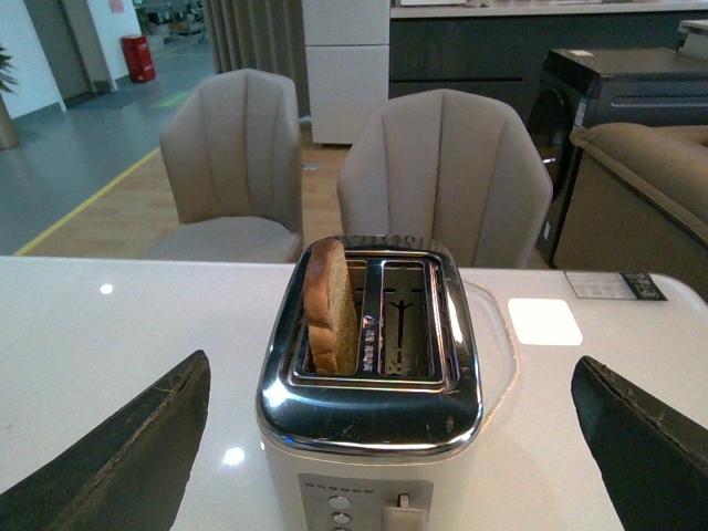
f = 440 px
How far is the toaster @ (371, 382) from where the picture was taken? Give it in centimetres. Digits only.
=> 29
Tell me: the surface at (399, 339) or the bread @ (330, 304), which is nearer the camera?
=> bread @ (330, 304)
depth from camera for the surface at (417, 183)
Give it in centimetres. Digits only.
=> 108
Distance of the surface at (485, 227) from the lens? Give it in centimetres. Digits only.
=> 111
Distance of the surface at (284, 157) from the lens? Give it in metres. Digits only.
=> 1.34
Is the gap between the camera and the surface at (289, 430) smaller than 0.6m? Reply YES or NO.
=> YES
